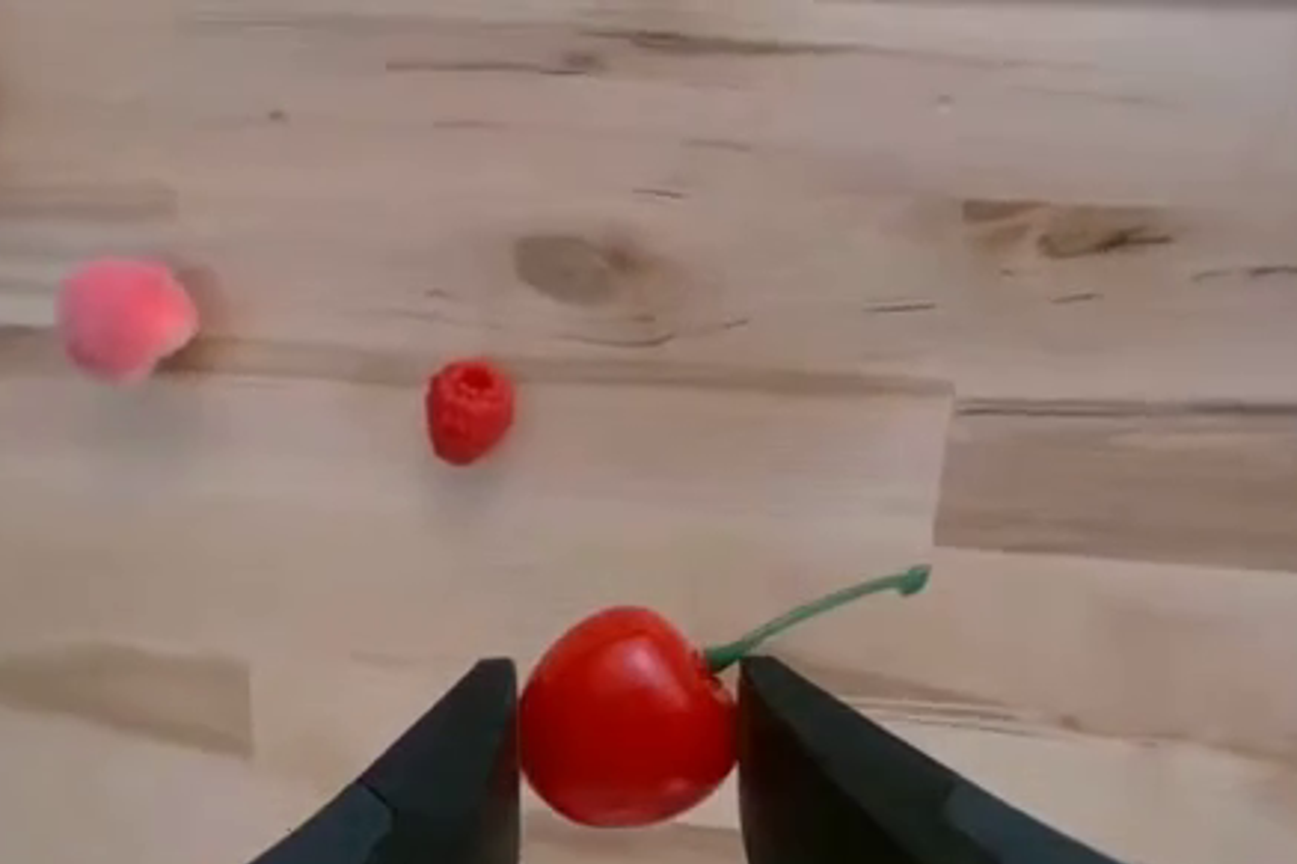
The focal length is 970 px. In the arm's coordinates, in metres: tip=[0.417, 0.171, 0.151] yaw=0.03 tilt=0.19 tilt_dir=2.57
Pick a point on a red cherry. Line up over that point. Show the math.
Red cherry: at (624, 717)
Where the gripper would land: (641, 701)
Offset right in the image ≈ -0.001 m
Offset up in the image ≈ 0.006 m
Image right, in the arm's axes = (cos(yaw), sin(yaw)) = (cos(0.03), sin(0.03)) = (1.000, 0.030)
Image up, in the arm's axes = (-sin(yaw), cos(yaw)) = (-0.030, 1.000)
Move = offset right × image right + offset up × image up = -0.001 × (1.000, 0.030) + 0.006 × (-0.030, 1.000) = (-0.001, 0.006) m
Goal = tip + move = (0.417, 0.171) + (-0.001, 0.006) = (0.416, 0.177) m
Length of the move = √((-0.001)² + 0.006²) = 0.006 m
Already lined up (within 0.02 m)? 0.006 < 0.02, so yes
